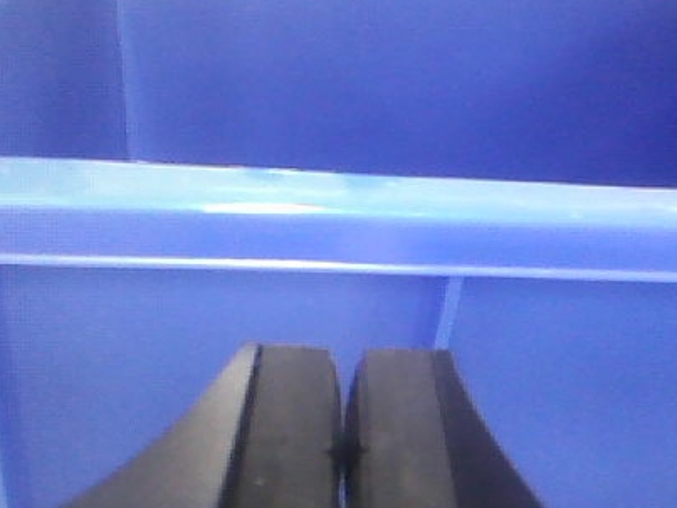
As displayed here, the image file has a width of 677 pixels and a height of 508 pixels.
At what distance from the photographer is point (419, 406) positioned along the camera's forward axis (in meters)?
0.10

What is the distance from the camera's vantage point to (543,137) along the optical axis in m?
0.53

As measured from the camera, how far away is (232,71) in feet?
1.61

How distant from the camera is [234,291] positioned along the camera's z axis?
190mm

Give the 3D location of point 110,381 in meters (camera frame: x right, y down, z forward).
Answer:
(-0.057, 0.032, 0.209)

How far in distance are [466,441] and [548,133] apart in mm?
463

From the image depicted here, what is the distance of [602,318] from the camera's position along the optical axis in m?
0.21

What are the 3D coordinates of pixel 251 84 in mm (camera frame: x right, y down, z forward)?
(-53, -102, 497)

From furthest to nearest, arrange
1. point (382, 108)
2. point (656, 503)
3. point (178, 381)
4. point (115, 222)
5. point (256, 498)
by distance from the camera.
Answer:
point (382, 108)
point (656, 503)
point (178, 381)
point (115, 222)
point (256, 498)

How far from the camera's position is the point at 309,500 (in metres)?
0.09

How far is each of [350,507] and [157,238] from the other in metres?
0.10

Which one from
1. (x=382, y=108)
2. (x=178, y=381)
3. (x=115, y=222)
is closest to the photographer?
(x=115, y=222)

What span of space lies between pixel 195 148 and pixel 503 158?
198 mm

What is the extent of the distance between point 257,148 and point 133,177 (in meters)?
0.35

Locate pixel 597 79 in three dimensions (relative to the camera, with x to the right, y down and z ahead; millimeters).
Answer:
(162, -109, 520)

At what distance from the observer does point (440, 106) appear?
51.8 cm

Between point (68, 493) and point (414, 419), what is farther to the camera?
point (68, 493)

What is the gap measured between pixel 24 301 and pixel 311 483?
120mm

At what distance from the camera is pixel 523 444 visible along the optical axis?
9.34 inches

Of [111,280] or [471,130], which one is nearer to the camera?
[111,280]

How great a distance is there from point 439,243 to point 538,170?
15.16 inches

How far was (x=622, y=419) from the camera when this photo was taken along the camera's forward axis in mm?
233
